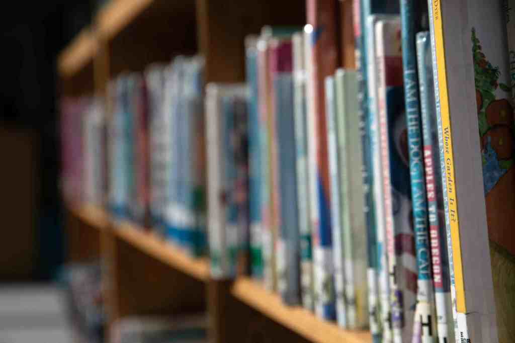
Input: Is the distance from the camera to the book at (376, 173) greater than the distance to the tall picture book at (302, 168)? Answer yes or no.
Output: No.
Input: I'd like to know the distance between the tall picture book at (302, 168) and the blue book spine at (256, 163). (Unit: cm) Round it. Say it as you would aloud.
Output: Fourteen centimetres.
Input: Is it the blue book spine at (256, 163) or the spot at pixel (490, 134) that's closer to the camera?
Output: The spot at pixel (490, 134).
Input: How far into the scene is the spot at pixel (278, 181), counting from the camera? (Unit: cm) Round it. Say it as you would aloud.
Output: One hundred six centimetres.
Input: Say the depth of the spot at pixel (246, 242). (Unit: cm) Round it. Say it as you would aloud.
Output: One hundred twenty-one centimetres.
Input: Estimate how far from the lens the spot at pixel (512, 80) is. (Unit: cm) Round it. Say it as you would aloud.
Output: Seventy-nine centimetres.
